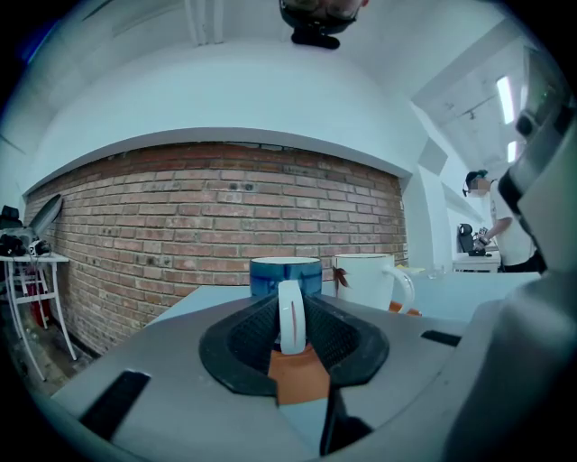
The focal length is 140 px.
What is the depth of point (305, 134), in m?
0.53
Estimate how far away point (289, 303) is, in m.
0.09
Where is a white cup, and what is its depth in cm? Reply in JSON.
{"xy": [366, 280], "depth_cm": 12.5}
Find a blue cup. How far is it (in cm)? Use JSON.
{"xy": [285, 268], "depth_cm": 11.0}
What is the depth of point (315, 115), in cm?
56.4
